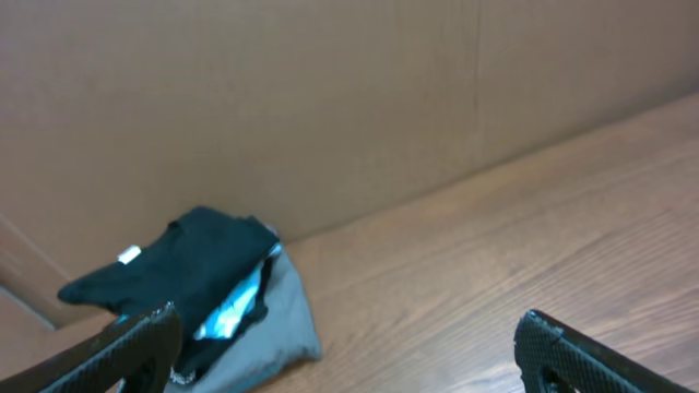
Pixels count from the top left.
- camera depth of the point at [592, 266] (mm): 506
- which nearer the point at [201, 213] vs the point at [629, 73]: point at [201, 213]
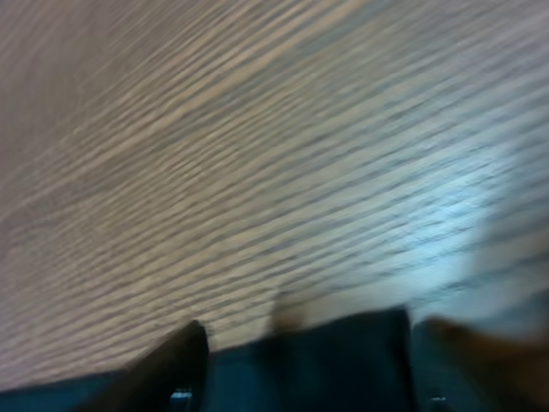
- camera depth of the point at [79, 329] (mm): 178
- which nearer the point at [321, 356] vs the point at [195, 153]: point at [321, 356]
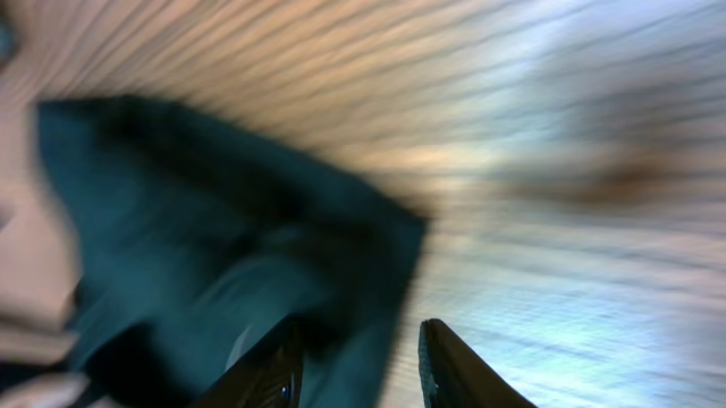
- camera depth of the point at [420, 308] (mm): 154
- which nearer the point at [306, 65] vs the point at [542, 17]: point at [542, 17]
